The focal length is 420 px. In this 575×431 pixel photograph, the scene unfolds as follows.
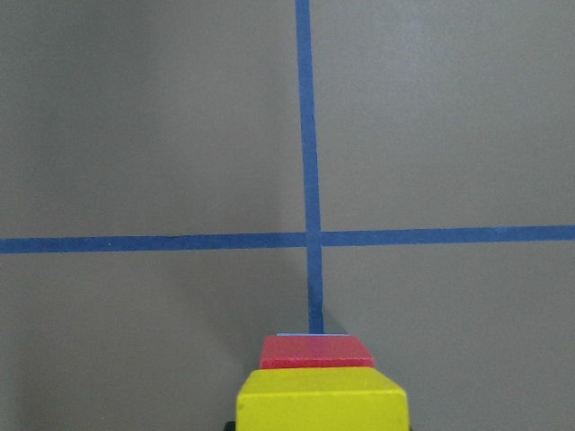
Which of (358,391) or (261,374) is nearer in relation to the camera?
(358,391)

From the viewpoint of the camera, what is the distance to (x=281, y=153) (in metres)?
0.28

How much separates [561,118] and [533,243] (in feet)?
0.29

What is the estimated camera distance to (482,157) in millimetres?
283

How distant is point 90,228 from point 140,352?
90 millimetres

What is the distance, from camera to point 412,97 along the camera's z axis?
28.6cm

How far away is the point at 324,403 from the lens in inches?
5.84

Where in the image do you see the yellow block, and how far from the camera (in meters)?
(321, 402), 0.148 meters

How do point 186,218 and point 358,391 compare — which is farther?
point 186,218

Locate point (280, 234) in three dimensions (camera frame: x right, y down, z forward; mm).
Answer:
(-5, 12, 281)

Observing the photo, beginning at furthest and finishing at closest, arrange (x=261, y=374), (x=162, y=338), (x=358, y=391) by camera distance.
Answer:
(x=162, y=338) > (x=261, y=374) > (x=358, y=391)

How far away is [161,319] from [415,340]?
16.9 centimetres

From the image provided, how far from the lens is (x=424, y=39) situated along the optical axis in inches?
11.37

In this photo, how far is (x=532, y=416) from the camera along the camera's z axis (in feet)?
0.89

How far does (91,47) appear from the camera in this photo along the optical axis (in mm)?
292

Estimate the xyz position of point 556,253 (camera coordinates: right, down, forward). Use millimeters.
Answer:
(180, 24, 278)

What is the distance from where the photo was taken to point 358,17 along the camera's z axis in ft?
0.95

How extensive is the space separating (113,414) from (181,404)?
4.6 centimetres
